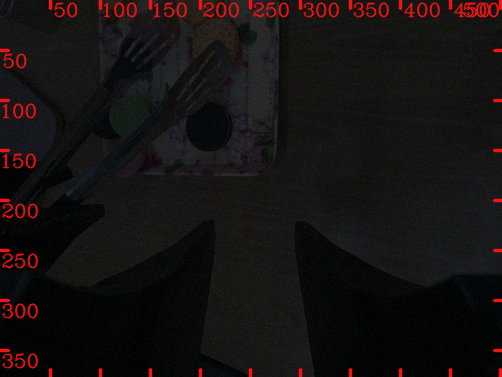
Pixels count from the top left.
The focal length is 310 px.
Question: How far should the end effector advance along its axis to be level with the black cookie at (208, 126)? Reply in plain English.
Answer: The fingertips would draw level with the black cookie at (208, 126) after a forward move of 0.145 m.

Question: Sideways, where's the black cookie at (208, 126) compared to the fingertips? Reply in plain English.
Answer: The arm's lateral step to align the jaws with the black cookie at (208, 126) is 0.042 m left.

